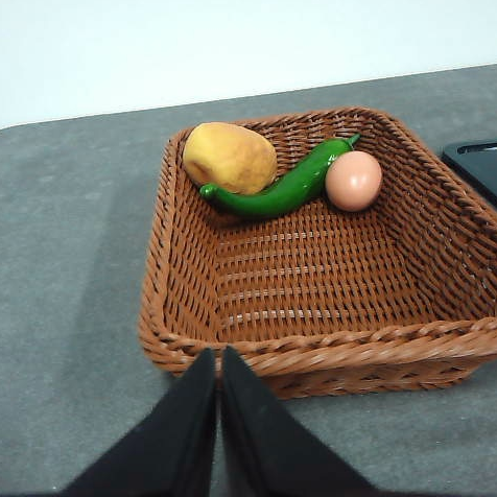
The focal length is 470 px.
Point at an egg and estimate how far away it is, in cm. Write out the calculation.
Pixel: (353, 181)
Edges: (332, 202), (375, 159)
Span in the image = √((375 − 332)² + (202 − 159)²) = 61 px
Physical span ≈ 4.6 cm
Distance = focal length × physical span ÷ span in the image = 470 × 4.6 ÷ 61 = 35.4 cm
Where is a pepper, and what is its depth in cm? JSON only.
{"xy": [302, 183], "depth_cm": 38.1}
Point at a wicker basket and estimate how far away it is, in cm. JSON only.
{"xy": [402, 293], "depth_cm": 29.7}
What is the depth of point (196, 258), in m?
0.312
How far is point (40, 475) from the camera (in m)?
0.229
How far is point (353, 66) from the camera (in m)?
0.694
